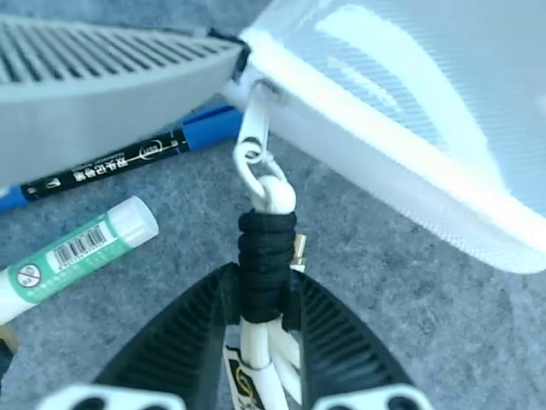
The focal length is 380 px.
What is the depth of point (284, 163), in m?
0.187
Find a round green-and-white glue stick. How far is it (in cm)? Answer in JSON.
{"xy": [78, 257], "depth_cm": 16.2}
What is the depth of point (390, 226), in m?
0.188
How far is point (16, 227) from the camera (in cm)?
17.9
